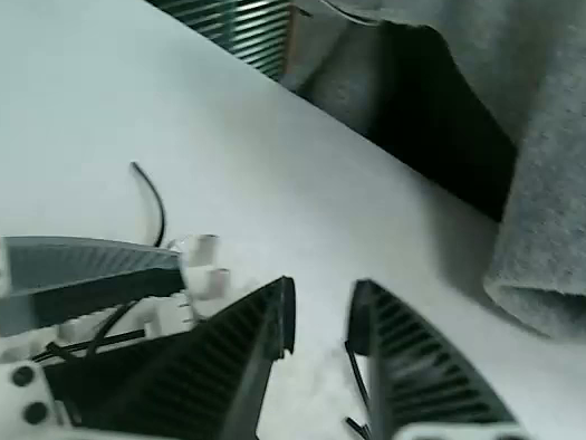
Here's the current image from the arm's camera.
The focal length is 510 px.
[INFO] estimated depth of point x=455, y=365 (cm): 9.6
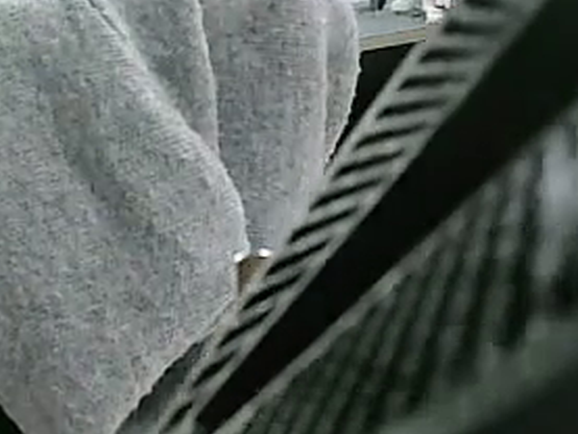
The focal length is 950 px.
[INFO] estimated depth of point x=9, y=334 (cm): 37.0
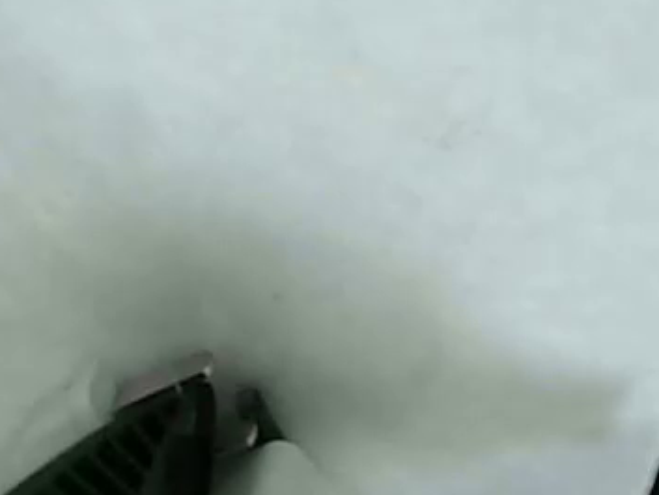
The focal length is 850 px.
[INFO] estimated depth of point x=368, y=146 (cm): 12.8
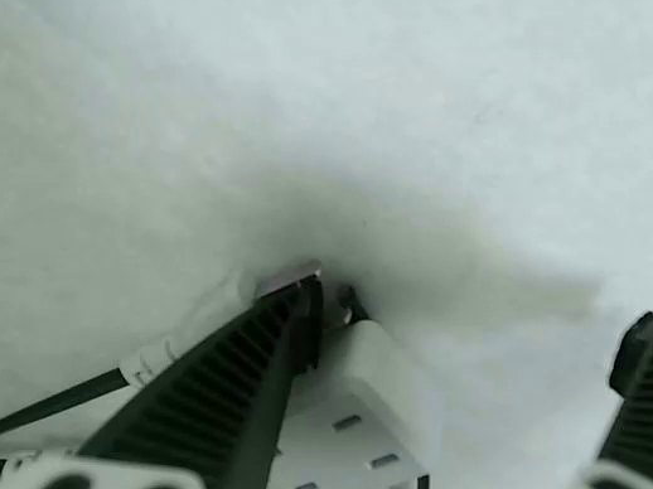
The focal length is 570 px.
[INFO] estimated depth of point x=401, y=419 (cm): 13.6
